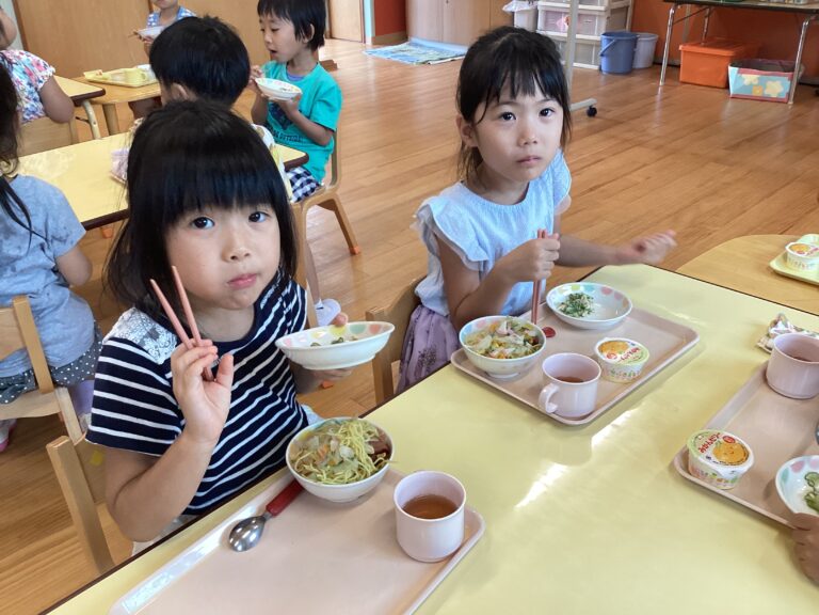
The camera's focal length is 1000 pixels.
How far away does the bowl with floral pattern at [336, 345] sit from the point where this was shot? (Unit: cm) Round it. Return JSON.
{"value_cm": 113}

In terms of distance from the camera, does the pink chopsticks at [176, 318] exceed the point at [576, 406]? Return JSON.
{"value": false}

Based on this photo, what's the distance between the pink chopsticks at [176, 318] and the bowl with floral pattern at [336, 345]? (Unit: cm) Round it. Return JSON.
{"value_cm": 18}

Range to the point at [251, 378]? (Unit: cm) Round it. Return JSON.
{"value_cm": 135}

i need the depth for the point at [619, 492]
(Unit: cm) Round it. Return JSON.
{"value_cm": 116}

